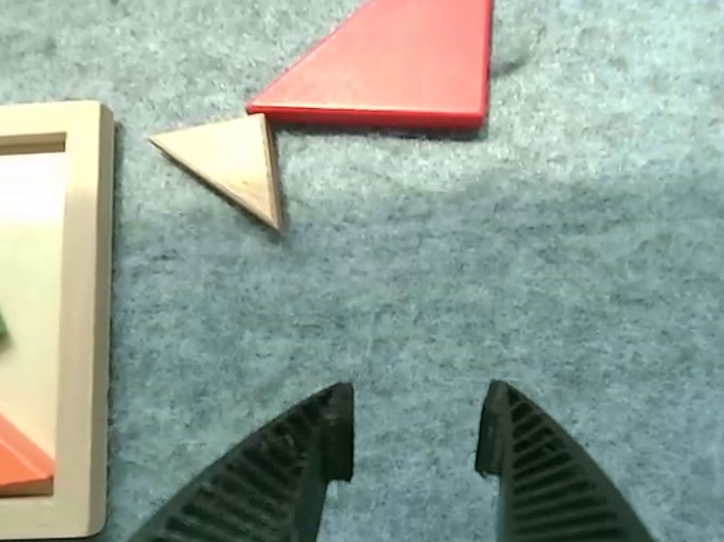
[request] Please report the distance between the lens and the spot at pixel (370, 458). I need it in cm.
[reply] Depth: 16.2 cm.
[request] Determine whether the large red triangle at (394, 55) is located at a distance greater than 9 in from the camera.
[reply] No.
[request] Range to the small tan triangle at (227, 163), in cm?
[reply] 17.1 cm.
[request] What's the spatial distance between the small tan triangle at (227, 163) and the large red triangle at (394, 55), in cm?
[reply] Best guess: 5.6 cm.
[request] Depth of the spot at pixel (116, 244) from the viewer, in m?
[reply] Roughly 0.182 m from the viewpoint.
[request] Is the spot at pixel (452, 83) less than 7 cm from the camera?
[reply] No.
